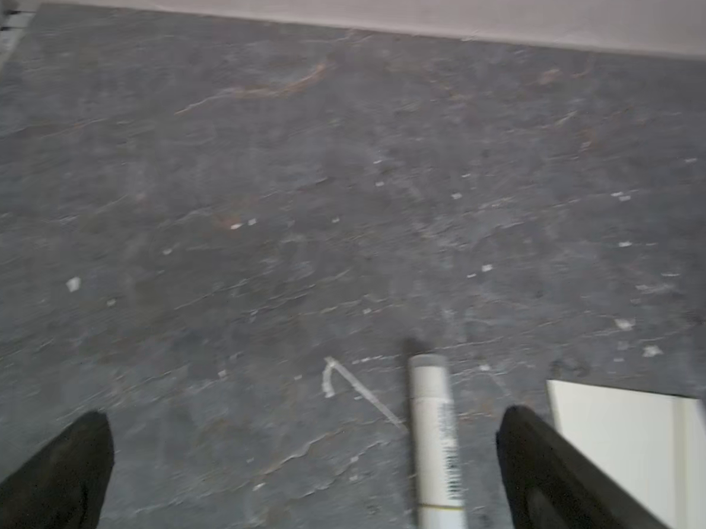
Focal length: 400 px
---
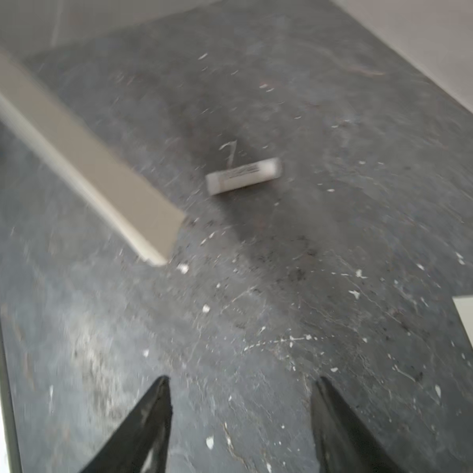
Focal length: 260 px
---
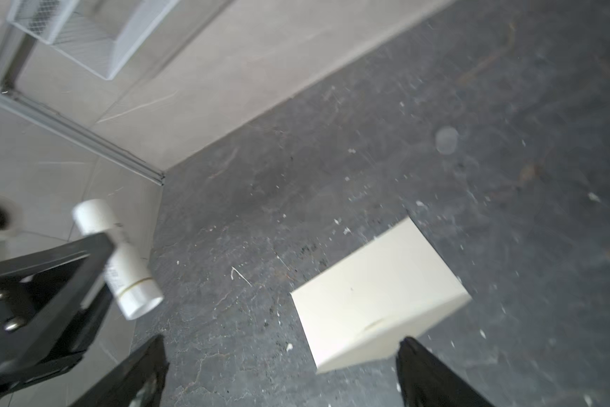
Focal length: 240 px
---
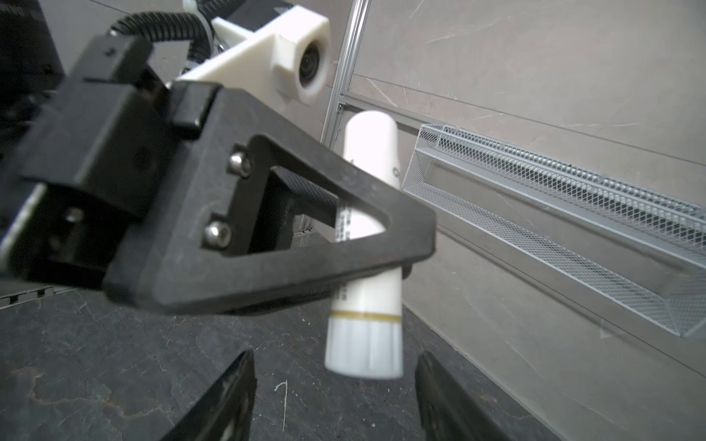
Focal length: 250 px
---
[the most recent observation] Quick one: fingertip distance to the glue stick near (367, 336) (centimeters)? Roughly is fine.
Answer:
3 centimetres.
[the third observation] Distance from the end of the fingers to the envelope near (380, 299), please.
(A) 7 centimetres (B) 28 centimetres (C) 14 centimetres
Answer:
B
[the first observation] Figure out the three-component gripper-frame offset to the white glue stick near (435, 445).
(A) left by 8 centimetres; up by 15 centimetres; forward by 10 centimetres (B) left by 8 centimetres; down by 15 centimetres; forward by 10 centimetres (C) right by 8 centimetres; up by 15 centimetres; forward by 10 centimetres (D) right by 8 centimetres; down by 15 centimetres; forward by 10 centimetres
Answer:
D
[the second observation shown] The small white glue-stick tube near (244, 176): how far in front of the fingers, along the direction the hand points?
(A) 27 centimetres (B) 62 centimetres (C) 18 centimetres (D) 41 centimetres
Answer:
A
